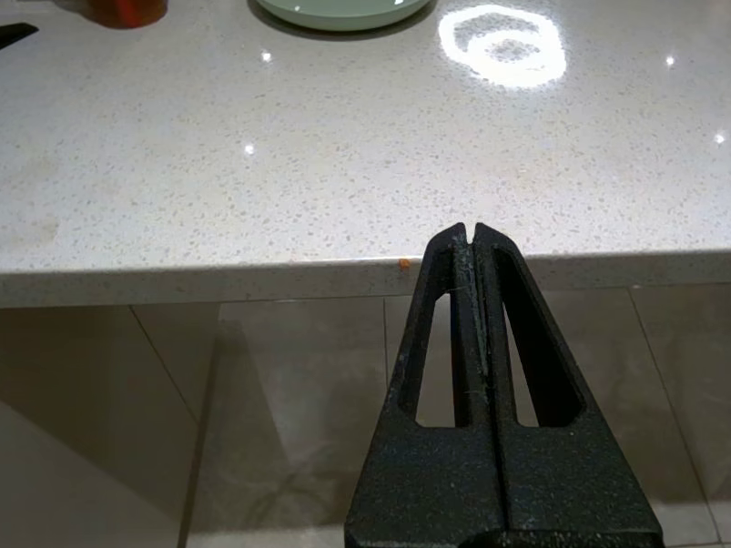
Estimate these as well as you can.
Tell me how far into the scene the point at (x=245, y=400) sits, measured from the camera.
approx. 130.4 cm
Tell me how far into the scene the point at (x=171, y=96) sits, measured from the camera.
approx. 52.4 cm
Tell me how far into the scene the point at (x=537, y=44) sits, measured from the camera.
approx. 56.9 cm
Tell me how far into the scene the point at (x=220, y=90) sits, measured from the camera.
approx. 52.8 cm
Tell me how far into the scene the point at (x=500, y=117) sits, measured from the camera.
approx. 49.5 cm
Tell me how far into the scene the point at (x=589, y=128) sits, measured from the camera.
approx. 48.3 cm
